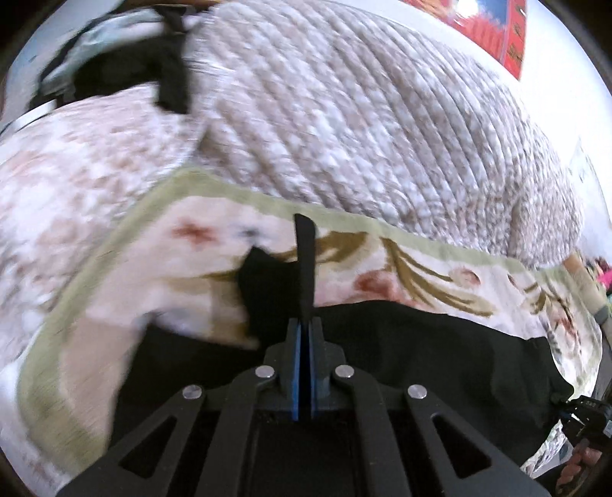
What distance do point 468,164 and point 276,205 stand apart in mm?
421

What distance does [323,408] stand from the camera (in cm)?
6.4

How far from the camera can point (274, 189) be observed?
1.441 ft

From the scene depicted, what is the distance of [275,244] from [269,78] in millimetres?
320

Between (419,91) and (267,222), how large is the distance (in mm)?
399

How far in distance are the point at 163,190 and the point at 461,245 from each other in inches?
25.67

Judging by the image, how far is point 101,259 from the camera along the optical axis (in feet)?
0.594

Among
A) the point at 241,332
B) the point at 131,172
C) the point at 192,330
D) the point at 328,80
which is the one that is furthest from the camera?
the point at 328,80

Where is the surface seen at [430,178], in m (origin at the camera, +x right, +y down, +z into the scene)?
(0.273, -0.180, 0.427)

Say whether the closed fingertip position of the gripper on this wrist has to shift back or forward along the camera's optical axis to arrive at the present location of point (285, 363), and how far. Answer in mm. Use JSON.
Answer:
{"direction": "back", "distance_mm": 45}

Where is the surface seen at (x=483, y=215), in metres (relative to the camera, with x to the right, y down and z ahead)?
(0.473, -0.124, 0.473)

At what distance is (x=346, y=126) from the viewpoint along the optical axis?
39.2cm

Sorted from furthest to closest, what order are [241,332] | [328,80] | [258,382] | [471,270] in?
[471,270] → [328,80] → [241,332] → [258,382]

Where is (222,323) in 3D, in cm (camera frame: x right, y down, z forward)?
(-7.3, 5.5, 20.1)

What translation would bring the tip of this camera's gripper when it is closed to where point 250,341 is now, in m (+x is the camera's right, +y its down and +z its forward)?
(-0.046, 0.036, 0.069)

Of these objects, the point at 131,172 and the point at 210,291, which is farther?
the point at 131,172

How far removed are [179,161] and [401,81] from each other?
17.64 inches

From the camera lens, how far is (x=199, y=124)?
34.6cm

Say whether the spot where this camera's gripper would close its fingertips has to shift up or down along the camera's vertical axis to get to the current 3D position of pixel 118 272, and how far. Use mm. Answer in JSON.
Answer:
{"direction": "up", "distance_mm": 25}

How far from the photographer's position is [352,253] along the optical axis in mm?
339

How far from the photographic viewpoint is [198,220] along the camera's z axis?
29.3 cm

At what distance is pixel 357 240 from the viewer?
0.364m

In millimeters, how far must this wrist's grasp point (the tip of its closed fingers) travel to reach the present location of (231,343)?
92

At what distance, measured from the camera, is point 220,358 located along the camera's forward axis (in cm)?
16.6

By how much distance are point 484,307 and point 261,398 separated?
0.429 metres

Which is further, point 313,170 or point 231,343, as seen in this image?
point 313,170

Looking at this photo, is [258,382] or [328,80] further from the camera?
[328,80]
